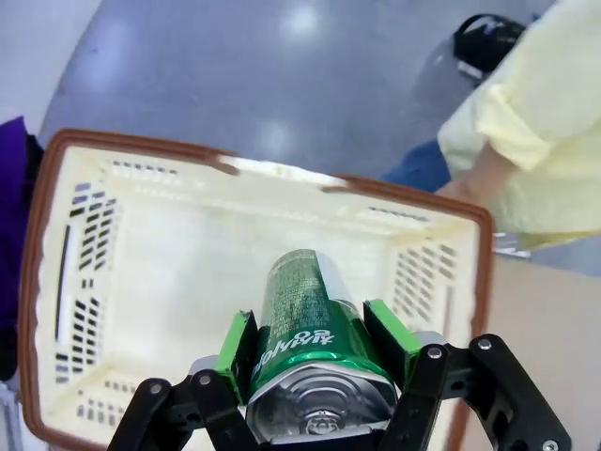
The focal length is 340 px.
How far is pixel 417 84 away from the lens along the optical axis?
4.896 feet

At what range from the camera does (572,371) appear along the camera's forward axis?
0.528 m

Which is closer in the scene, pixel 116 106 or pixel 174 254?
pixel 174 254

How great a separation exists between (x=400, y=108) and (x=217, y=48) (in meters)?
0.873

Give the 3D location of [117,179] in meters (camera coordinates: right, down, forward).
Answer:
(-0.202, -0.056, 0.335)

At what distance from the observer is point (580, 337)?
21.30 inches

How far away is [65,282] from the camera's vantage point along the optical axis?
259 millimetres

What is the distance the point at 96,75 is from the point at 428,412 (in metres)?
1.645

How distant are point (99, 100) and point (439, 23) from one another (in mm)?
1792

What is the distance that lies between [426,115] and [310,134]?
0.591m

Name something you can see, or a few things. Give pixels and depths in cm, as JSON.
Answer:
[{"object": "can", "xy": [302, 331], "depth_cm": 11.9}]

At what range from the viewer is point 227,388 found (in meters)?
0.101

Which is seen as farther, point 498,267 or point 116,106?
point 116,106

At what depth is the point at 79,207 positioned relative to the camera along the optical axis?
0.272 metres

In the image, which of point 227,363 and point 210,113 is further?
point 210,113

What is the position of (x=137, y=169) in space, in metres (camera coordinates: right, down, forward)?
(-0.156, -0.058, 0.296)

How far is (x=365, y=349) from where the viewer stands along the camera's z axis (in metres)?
0.115

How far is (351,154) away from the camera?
137.5 centimetres
